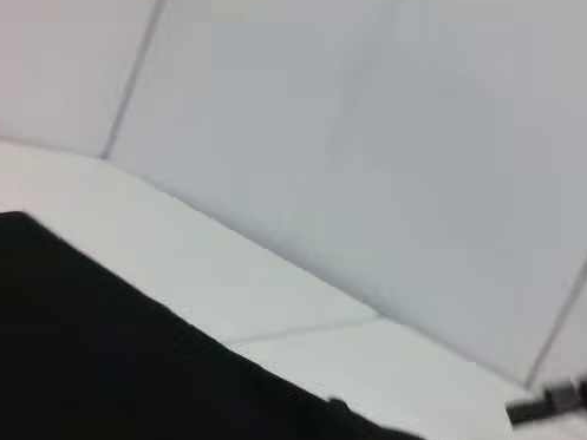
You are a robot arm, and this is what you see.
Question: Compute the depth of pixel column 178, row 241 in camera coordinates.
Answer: It's 34.2 inches away.

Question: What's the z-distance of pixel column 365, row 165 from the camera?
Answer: 36.6 inches or so.

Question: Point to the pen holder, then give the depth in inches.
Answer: I can't answer that: there isn't a pen holder in the photo.

